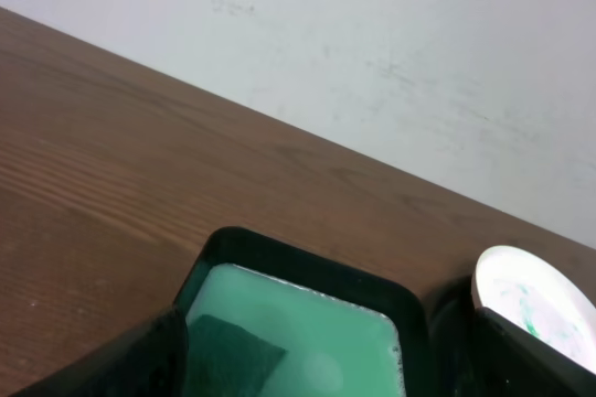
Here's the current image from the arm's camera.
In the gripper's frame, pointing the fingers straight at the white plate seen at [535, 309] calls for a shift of 9 inches right and 9 inches down.
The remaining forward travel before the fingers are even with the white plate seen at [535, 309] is 9 inches.
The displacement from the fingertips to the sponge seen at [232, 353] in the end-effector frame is 3 inches left, 5 inches down and 4 inches forward.
